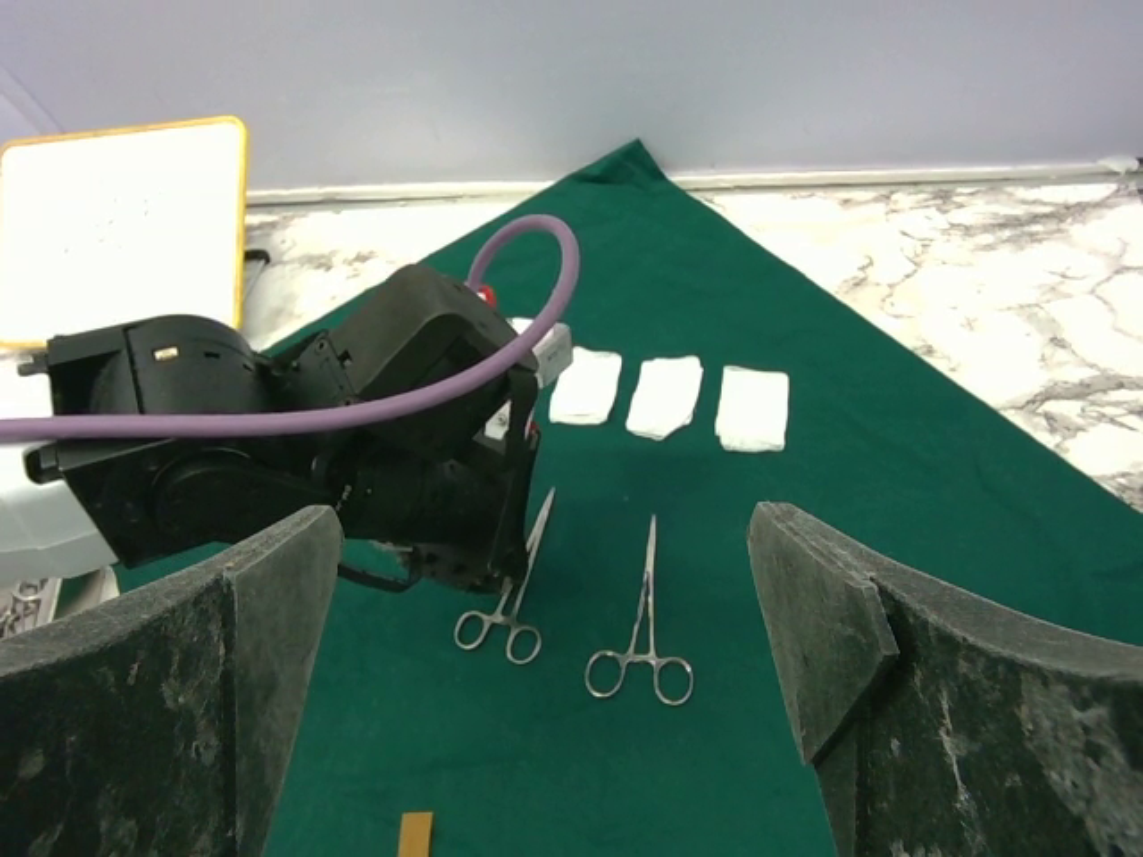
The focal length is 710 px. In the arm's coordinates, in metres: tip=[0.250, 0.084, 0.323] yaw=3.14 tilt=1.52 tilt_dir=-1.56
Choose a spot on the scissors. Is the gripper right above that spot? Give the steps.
Scissors: at (629, 656)
Where the gripper would land: (665, 782)
Gap right in the picture: about -0.015 m
Gap up in the picture: about 0.072 m
Picture right, in the arm's axes = (cos(yaw), sin(yaw)) = (cos(3.14), sin(3.14)) = (-1.000, 0.002)
Picture up, in the arm's axes = (-sin(yaw), cos(yaw)) = (-0.002, -1.000)
Move = gap right * picture right + gap up * picture up = -0.015 * (-1.000, 0.002) + 0.072 * (-0.002, -1.000) = (0.015, -0.072) m
Target = tip + move = (0.250, 0.084) + (0.015, -0.072) = (0.265, 0.012) m
Length of the move = sqrt(0.015^2 + (-0.072)^2) = 0.074 m
Lined up (within 0.02 m)? 0.074 >= 0.02, so no
